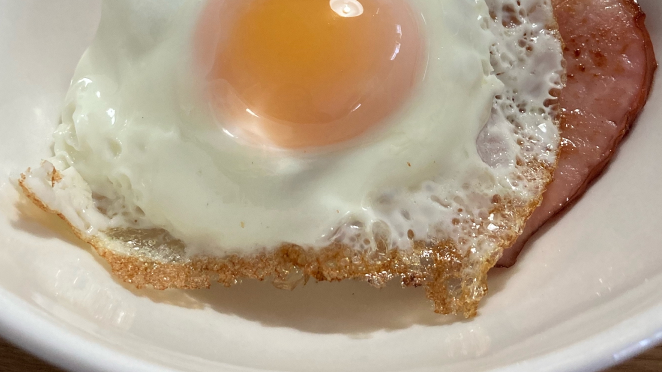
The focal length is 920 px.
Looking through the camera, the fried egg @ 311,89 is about 16.4 centimetres away.
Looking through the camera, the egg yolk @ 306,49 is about 16.7 centimetres away.
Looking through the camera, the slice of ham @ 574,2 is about 18.5 centimetres away.
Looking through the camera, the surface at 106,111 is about 17.4 centimetres away.
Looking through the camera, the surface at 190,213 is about 16.1 centimetres away.
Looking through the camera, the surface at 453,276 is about 15.5 centimetres away.
